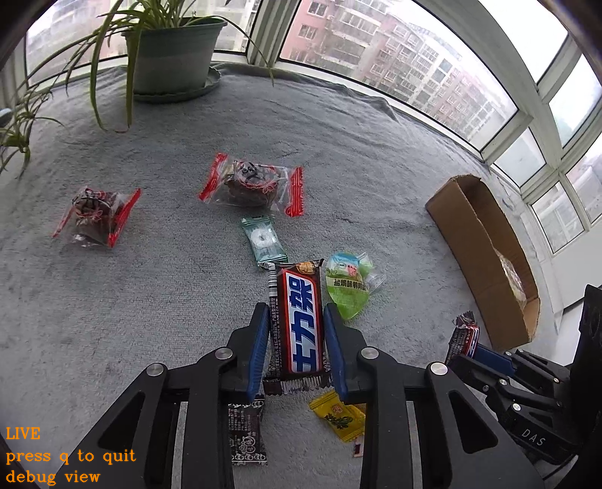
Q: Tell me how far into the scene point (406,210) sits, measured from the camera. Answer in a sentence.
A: The range from the camera to point (406,210) is 0.272m.
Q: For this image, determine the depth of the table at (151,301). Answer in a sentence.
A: The distance from the camera to the table at (151,301) is 0.134m.
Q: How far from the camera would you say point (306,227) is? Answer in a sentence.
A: The distance from the camera to point (306,227) is 0.206m.
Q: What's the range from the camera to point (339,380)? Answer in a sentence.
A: Point (339,380) appears at a camera distance of 0.072m.
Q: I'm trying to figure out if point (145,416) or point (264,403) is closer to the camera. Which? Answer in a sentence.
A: Of point (145,416) and point (264,403), the shallower in depth is point (145,416).
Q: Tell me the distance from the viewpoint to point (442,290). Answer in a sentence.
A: Seen from the camera, point (442,290) lies at a depth of 0.228m.
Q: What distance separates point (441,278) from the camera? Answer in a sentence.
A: The distance from the camera to point (441,278) is 0.236m.
